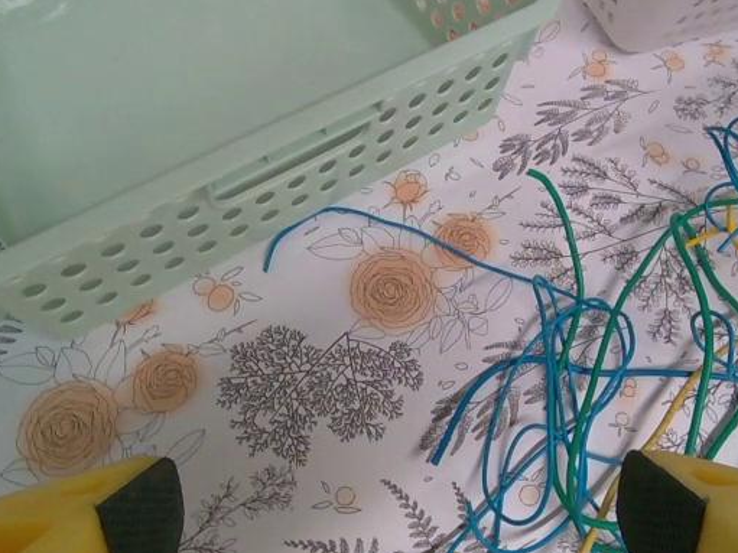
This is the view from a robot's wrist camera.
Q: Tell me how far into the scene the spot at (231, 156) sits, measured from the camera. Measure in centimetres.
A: roughly 18.9cm
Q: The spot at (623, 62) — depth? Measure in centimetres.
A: roughly 31.6cm
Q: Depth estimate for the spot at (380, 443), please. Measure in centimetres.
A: roughly 23.0cm
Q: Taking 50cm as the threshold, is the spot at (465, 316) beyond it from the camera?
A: no
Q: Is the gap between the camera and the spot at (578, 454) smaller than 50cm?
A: yes
